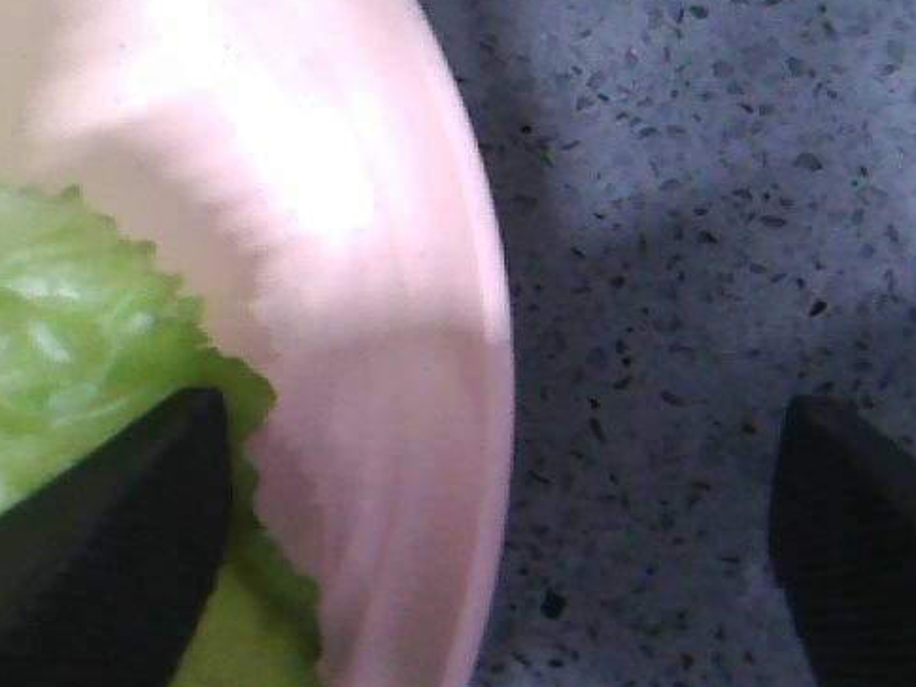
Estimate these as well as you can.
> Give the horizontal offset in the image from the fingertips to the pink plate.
4.6 centimetres left
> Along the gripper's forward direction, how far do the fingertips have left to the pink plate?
3.2 centimetres
